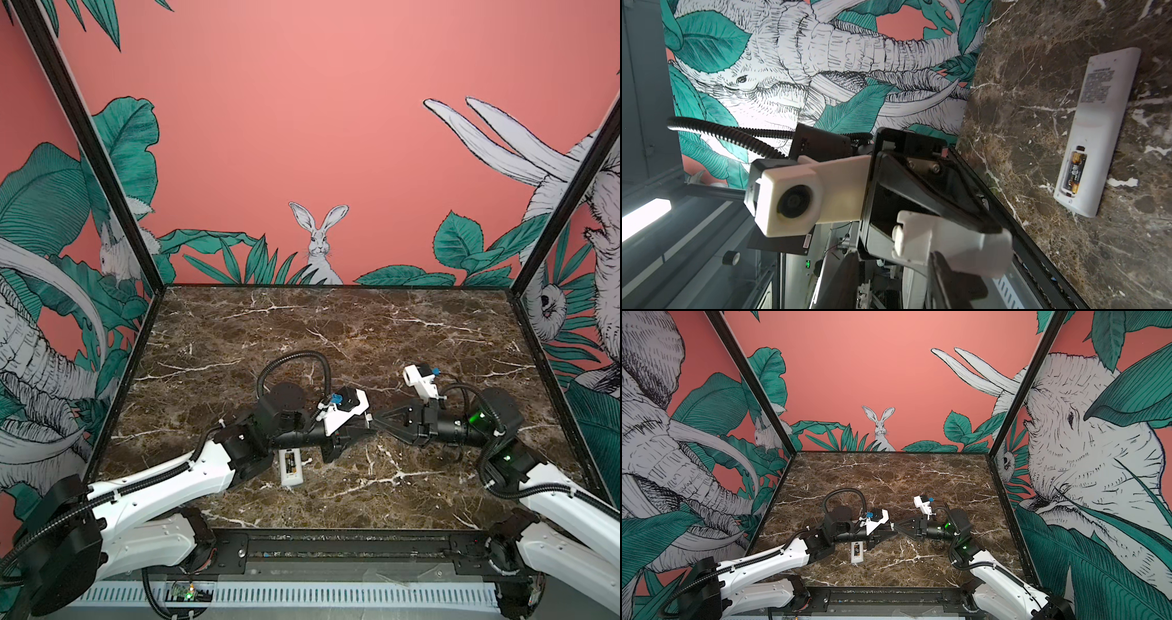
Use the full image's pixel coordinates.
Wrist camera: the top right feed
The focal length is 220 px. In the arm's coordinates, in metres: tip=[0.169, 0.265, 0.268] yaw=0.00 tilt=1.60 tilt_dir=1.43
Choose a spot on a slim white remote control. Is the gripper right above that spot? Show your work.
Slim white remote control: at (1102, 124)
Spot straight below the gripper: (994, 277)
Offset right in the picture ~ 0.059 m
Offset up in the picture ~ 0.164 m
Picture right, in the arm's axes = (cos(yaw), sin(yaw)) = (cos(0.00), sin(0.00)) = (1.000, 0.000)
Picture up, in the arm's axes = (-sin(yaw), cos(yaw)) = (0.000, 1.000)
Move = offset right * picture right + offset up * picture up = 0.059 * (1.000, 0.000) + 0.164 * (0.000, 1.000) = (0.059, 0.164) m
Target = tip + move = (0.169, 0.265) + (0.059, 0.164) = (0.228, 0.429) m
Length of the move = sqrt(0.059**2 + 0.164**2) = 0.174 m
Lined up (within 0.02 m)? 0.174 >= 0.02, so no
